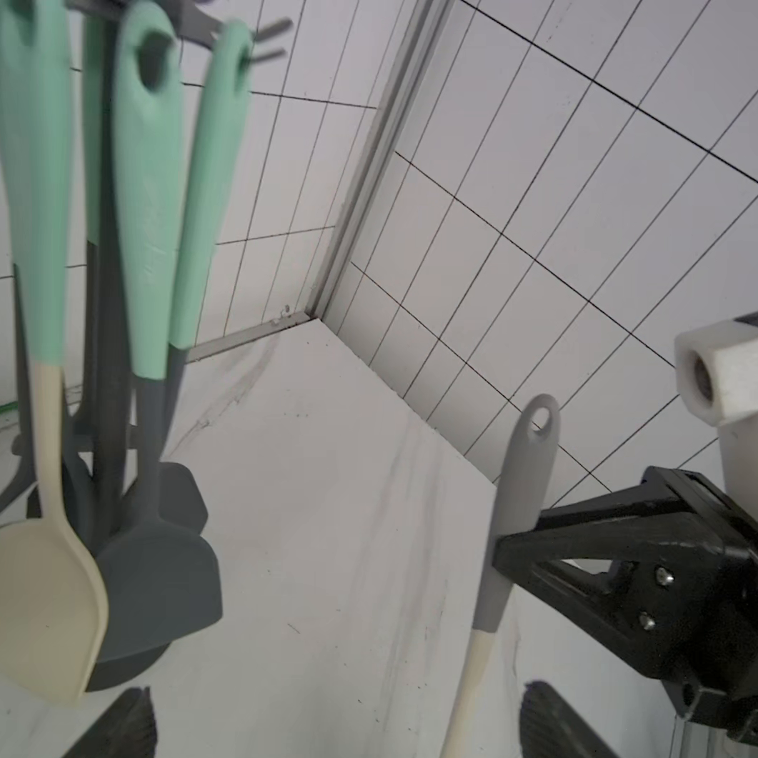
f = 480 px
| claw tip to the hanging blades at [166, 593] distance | 24 centimetres |
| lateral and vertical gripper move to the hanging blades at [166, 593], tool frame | 10 centimetres left, 13 centimetres down |
